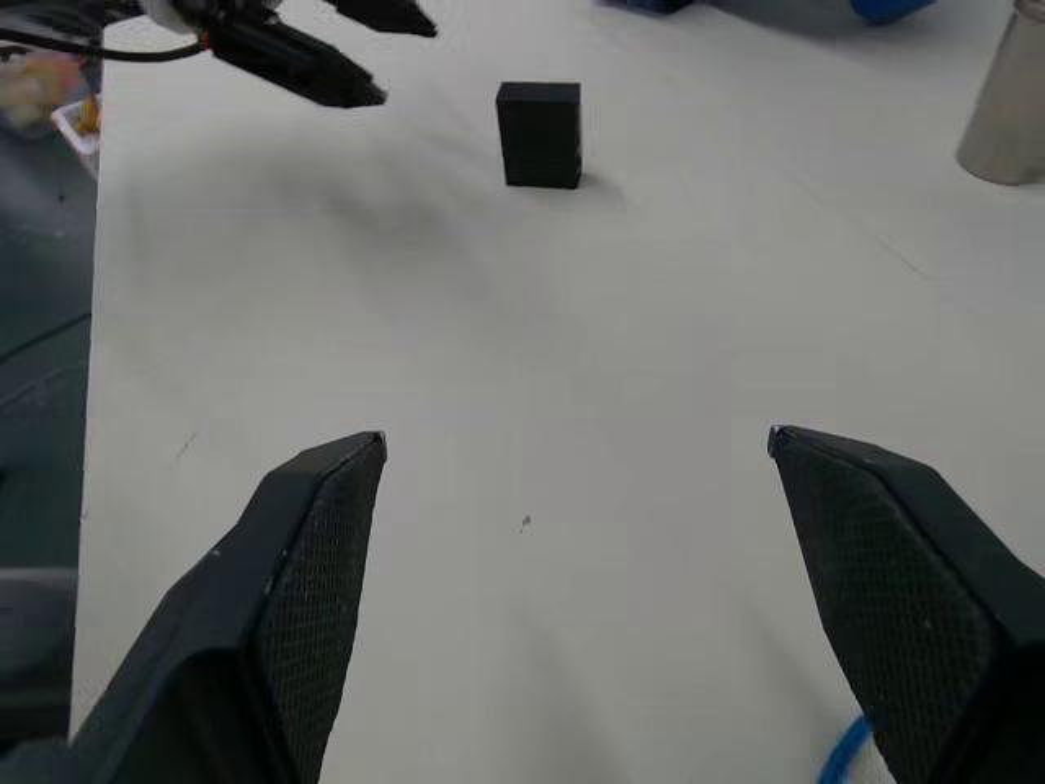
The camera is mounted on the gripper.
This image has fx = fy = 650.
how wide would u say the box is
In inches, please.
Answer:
1.7in.
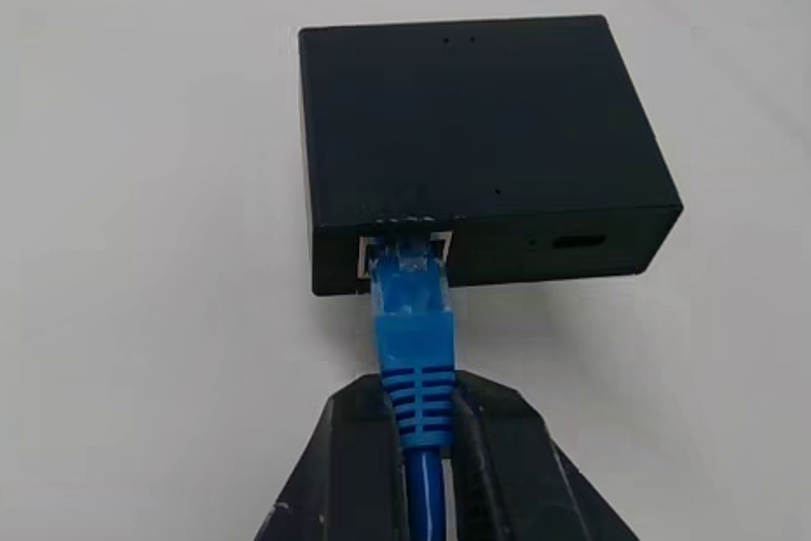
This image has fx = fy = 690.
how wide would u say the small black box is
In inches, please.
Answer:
2.2in.
